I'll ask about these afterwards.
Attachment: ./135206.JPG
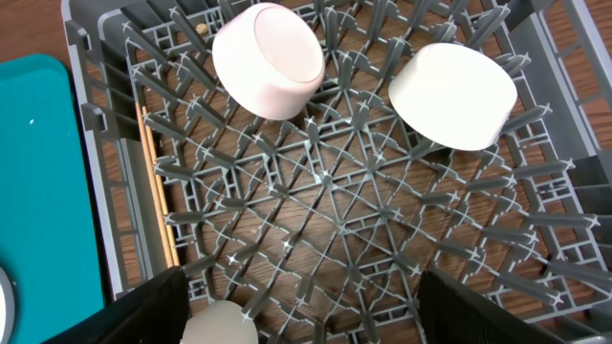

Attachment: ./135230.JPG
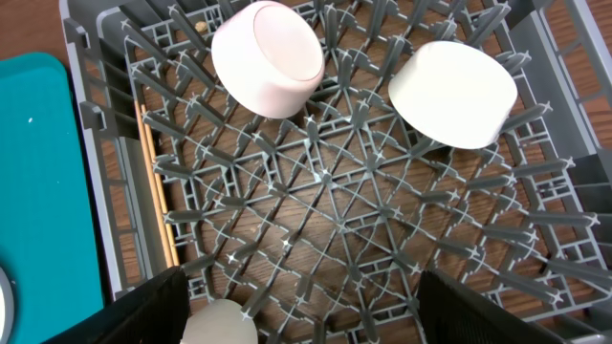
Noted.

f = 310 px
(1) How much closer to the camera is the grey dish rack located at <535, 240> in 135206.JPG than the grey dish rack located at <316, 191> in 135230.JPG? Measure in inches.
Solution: 4.2 inches
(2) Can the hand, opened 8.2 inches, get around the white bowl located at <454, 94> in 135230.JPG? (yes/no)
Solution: yes
